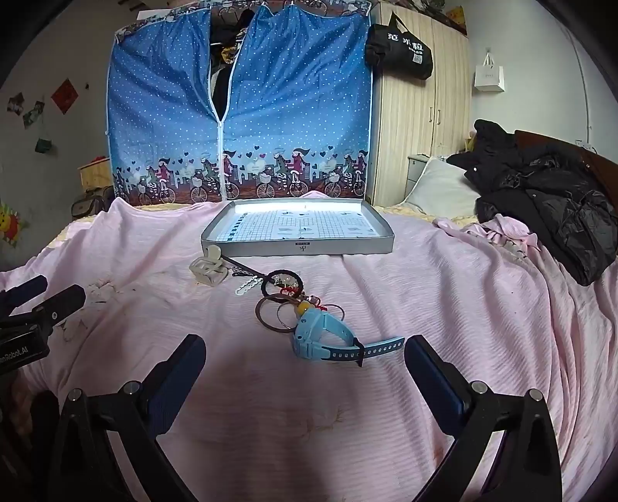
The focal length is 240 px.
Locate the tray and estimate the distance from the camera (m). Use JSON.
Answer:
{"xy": [297, 247], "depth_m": 0.395}

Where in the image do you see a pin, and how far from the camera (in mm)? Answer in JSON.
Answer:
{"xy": [247, 270], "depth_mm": 356}

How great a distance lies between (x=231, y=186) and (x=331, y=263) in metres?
0.95

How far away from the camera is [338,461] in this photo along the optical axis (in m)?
0.13

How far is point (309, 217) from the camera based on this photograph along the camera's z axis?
0.56m

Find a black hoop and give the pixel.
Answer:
[284, 282]

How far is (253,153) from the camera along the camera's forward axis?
3.459 feet

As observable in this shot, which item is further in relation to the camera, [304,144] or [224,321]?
[304,144]

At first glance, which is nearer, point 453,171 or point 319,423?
point 319,423

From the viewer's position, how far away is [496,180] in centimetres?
56.6

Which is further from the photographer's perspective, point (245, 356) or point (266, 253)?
point (266, 253)

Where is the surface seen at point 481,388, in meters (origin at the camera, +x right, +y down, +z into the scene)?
(0.062, 0.042, 0.058)

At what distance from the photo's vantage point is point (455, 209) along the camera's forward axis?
0.69 meters

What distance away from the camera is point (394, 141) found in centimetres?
114.1

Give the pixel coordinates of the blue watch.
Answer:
(321, 340)

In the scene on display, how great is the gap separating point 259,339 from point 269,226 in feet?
1.02

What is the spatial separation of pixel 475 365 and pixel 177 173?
1365 mm

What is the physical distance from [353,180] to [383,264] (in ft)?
3.24

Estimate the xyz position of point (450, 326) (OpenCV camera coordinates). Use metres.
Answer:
(0.157, 0.062, 0.218)

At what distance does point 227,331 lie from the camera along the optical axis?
245mm

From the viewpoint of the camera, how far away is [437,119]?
3.458ft
